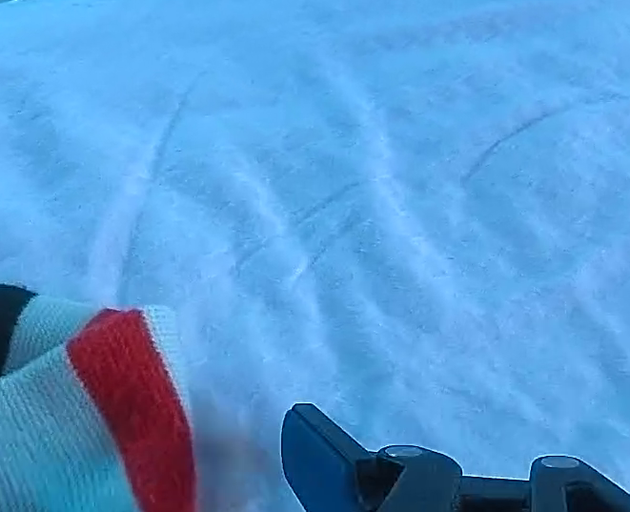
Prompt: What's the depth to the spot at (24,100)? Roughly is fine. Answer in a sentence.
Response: It's 258 millimeters away.

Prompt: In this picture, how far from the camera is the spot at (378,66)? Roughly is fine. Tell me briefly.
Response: 264 millimeters, roughly.

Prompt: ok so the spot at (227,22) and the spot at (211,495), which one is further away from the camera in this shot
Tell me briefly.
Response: The spot at (227,22).

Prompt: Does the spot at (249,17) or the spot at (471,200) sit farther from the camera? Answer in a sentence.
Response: The spot at (249,17) is the farther one.

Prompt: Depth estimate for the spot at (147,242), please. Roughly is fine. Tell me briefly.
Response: Roughly 209 millimeters.

